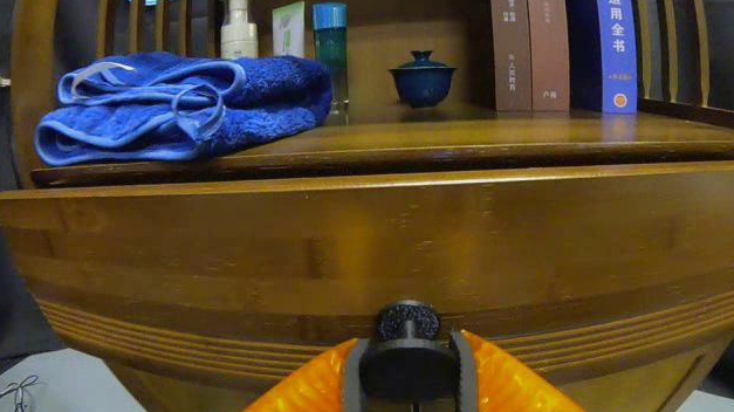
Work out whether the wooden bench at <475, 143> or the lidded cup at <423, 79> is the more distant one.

lidded cup

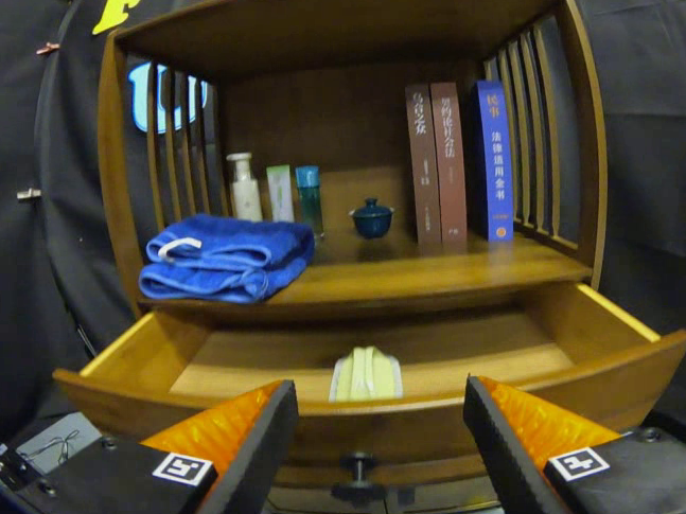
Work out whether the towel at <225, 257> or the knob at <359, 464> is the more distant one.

towel

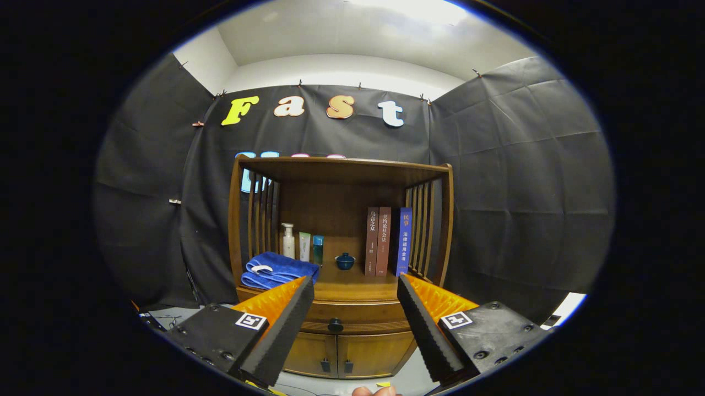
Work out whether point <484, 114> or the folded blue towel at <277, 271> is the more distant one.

point <484, 114>

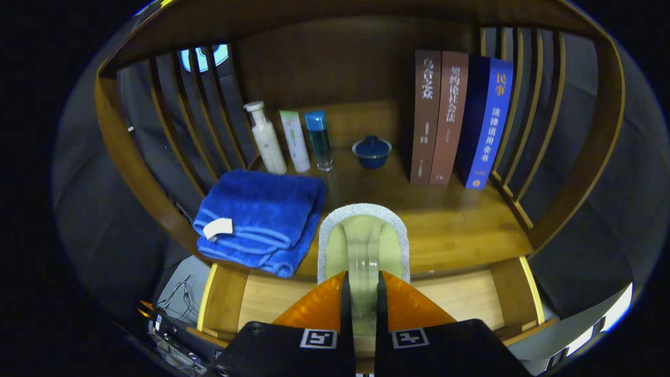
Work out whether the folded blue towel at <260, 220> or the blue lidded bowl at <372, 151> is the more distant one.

blue lidded bowl

